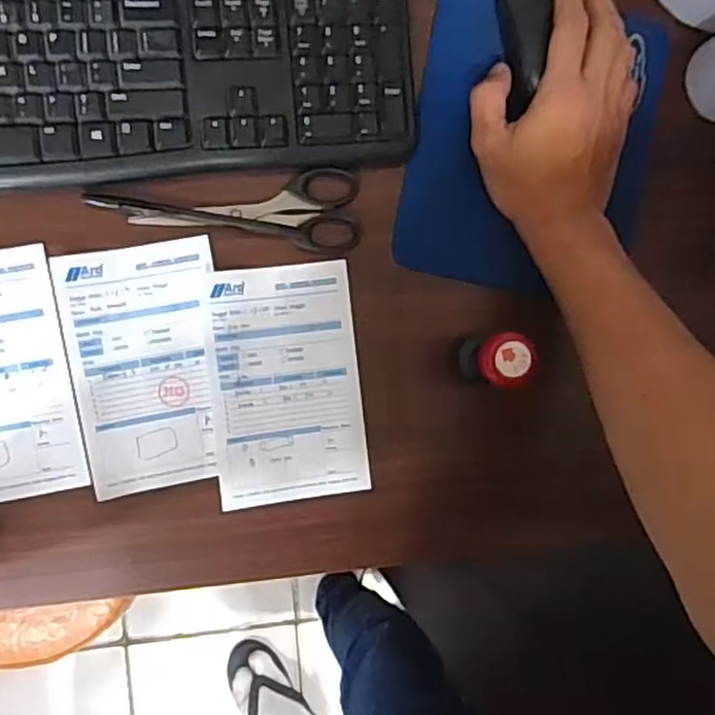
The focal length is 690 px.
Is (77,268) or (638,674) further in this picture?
(638,674)

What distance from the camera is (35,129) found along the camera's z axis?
434 mm

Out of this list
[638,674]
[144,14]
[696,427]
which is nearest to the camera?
[696,427]

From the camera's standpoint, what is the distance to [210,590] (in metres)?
1.213

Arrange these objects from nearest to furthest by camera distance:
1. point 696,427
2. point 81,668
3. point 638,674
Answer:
point 696,427
point 638,674
point 81,668

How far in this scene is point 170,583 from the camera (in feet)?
1.499

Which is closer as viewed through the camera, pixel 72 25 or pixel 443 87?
pixel 72 25

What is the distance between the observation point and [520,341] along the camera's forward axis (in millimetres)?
433

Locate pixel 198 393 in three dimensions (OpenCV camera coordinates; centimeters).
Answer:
(-11.0, 2.5, 47.0)

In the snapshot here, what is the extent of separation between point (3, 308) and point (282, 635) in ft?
3.130

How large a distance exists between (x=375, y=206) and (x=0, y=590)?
36.0 cm

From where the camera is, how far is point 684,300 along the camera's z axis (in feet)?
1.861

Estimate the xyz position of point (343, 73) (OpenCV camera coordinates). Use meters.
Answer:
(-0.010, -0.188, 0.464)

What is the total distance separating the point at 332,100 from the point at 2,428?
309mm

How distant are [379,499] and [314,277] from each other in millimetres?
163

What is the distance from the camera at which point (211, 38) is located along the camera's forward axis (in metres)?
0.452

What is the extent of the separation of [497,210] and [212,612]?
3.225 feet

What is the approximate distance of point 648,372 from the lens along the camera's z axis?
14.73 inches

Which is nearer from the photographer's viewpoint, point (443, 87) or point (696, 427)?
point (696, 427)

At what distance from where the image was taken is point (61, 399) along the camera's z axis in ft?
1.483

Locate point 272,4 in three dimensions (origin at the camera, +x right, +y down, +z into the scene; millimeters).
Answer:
(-56, -231, 458)

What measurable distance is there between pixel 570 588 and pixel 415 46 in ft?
1.793

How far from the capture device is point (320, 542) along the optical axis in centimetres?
47.8
